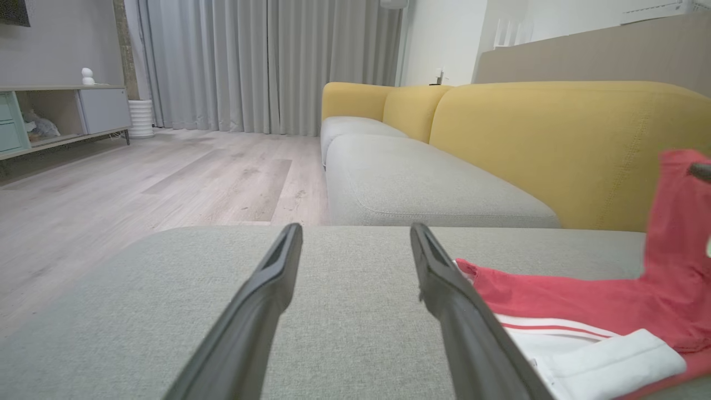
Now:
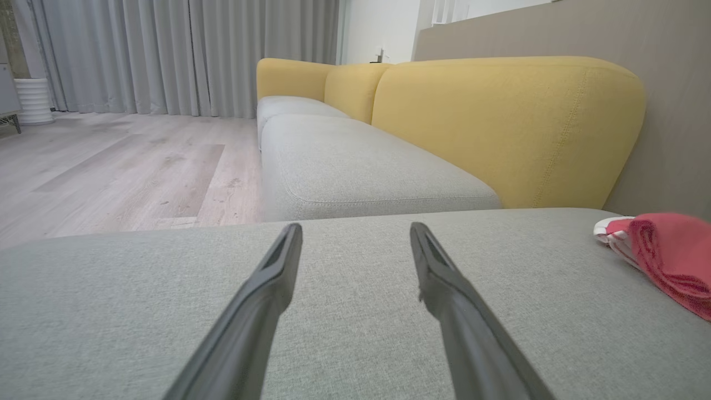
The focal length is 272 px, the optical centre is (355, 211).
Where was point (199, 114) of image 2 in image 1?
[269, 132]
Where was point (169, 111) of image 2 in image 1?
[245, 129]
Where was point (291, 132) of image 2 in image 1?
[356, 151]
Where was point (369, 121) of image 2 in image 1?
[427, 141]
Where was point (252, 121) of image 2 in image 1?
[315, 139]
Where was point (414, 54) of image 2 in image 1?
[475, 76]
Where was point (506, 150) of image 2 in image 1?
[567, 172]
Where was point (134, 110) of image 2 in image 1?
[217, 127]
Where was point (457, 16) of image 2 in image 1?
[521, 39]
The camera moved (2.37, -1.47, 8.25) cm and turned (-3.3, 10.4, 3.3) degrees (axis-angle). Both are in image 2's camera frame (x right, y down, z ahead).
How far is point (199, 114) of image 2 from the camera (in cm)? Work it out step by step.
In image 1: (269, 132)
Lens distortion: small
Corrected for the turn = (269, 132) rotated by (3.3, -10.4, -3.3) degrees = (203, 115)
Parallax in x = 203 - 199 = 4 px, too small to triangulate
Depth by eye ≈ 309.9 cm
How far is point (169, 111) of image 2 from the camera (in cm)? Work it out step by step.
In image 1: (245, 129)
Lens distortion: small
Corrected for the turn = (245, 129) rotated by (3.3, -10.4, -3.3) degrees = (173, 111)
Parallax in x = 173 - 169 = 4 px, too small to triangulate
Depth by eye ≈ 298.6 cm
